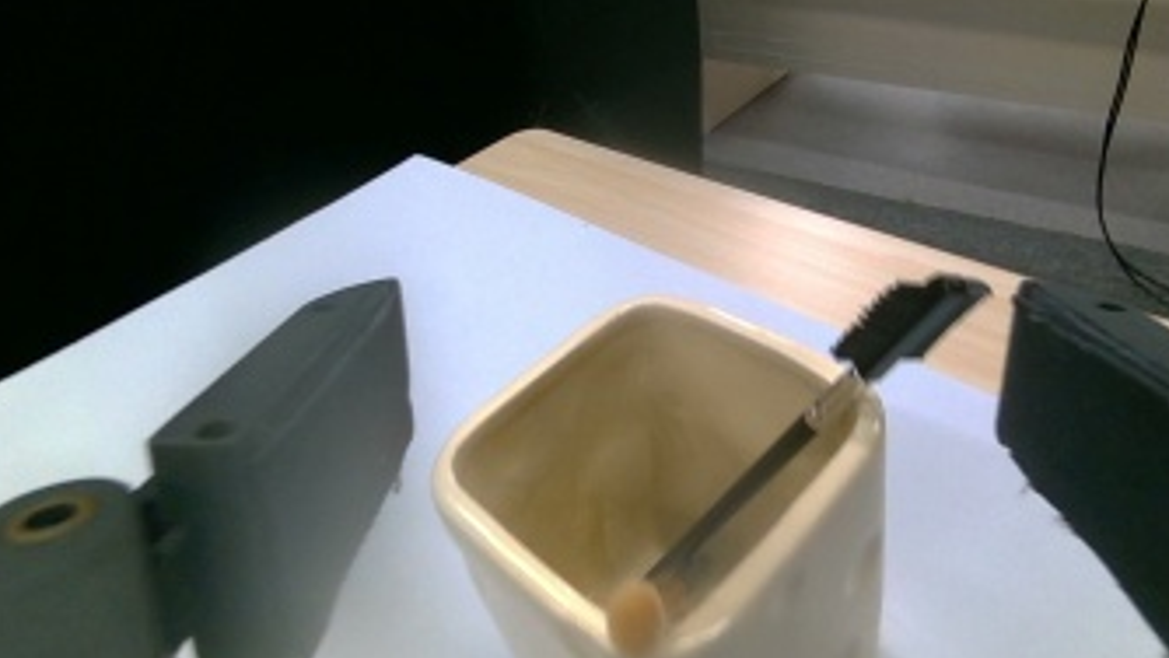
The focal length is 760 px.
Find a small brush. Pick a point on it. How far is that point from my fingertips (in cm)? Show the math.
Where the fingertips would meet: at (699, 314), depth ≈ 11.2 cm
Small brush: at (911, 316), depth ≈ 14.2 cm
Forward = object depth - fingertip depth = 14.2 - 11.2 = 3.0 cm
Right of the fingertips ≈ 4.2 cm
Down from the fingertips ≈ 0.2 cm
Straight-line distance = sqrt(forward^2 + right^2 + down^2) = sqrt(3.0^2 + 4.2^2 + 0.2^2) = 5.2 cm
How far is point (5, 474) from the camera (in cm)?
35.9
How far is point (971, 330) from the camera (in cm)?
35.5
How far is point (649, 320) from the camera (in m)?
0.205
